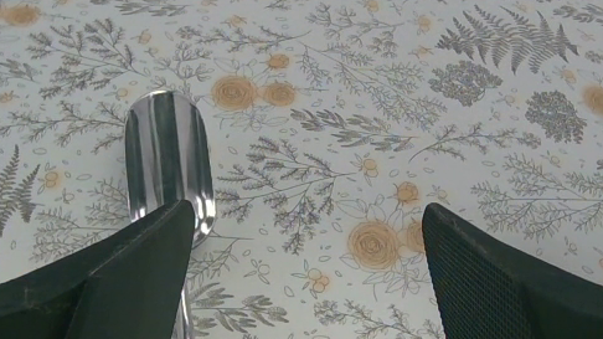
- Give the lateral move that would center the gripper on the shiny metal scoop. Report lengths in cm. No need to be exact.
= 9 to the left
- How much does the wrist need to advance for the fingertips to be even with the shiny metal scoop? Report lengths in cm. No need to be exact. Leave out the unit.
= 12
